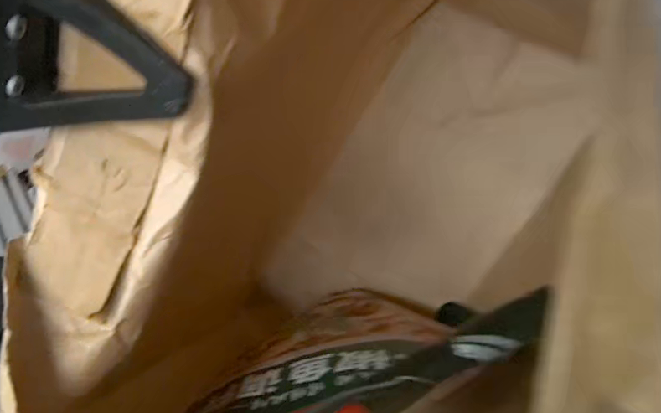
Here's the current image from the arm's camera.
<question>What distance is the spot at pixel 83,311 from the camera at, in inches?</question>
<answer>7.6</answer>
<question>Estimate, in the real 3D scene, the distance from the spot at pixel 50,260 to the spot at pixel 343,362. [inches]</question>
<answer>4.5</answer>
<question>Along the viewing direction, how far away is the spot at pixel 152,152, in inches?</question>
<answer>7.6</answer>
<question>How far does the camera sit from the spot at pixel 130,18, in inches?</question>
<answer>6.9</answer>
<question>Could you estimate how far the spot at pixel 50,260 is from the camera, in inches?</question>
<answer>7.5</answer>
